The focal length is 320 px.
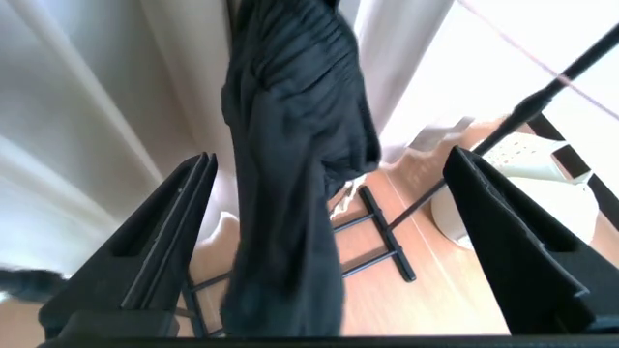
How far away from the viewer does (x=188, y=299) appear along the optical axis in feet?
3.568

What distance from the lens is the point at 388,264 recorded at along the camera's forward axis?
122.2cm

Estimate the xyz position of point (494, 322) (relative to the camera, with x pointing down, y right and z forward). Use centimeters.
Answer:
(54.2, 69.4, 113.8)

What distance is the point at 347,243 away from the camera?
1.244 meters

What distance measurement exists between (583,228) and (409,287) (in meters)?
0.587

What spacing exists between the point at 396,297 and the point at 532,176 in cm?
69.0

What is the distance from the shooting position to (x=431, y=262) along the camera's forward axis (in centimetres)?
124.1

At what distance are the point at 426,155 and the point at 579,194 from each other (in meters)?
0.590

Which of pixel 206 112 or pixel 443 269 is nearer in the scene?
pixel 206 112

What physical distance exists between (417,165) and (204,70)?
1.170 meters

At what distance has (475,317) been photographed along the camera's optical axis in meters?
1.143

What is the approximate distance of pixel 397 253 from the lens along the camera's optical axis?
1.217 metres

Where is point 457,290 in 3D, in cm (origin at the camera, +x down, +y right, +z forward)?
(44.2, 58.2, 119.0)

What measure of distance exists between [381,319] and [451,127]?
78.4 cm

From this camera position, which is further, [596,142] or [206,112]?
[596,142]

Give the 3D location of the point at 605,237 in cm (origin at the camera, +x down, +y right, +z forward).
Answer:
(27.1, 130.4, 134.3)

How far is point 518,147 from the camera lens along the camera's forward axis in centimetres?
116.0

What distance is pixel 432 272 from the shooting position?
4.004 ft

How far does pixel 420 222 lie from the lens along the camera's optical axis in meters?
1.330

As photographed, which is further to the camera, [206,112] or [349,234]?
[349,234]
